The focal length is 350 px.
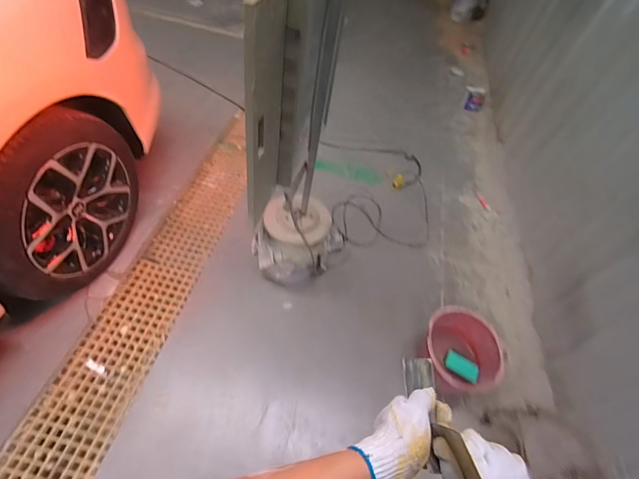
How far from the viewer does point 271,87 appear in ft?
2.556

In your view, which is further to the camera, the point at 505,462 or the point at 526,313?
the point at 526,313

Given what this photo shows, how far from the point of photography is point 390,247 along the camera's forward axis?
5.951ft

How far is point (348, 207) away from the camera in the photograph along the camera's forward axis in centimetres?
190.0

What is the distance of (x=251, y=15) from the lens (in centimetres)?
56.6

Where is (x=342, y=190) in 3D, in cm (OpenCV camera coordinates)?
(12.5, -26.9, 191.1)

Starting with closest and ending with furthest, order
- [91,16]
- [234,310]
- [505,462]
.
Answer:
1. [505,462]
2. [91,16]
3. [234,310]

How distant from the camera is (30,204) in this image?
3.673 feet

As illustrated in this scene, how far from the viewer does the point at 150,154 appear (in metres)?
1.631

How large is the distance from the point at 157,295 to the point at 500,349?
1.412 m

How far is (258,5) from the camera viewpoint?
57.2cm

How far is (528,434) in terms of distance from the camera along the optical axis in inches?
42.01

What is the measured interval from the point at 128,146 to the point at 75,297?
2.210 feet

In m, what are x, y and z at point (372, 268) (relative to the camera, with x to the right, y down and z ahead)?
(0.262, 0.140, 1.706)

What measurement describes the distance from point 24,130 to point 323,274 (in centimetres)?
118.9

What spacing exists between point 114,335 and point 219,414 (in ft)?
1.791

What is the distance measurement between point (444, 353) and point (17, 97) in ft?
5.778

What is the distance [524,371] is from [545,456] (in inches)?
16.51

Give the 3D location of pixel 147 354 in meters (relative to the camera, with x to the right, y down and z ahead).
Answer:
(-0.679, 0.454, 1.376)

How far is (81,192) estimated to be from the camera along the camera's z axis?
4.306 ft

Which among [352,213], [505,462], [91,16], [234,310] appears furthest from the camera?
[352,213]

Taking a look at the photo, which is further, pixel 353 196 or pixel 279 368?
pixel 353 196
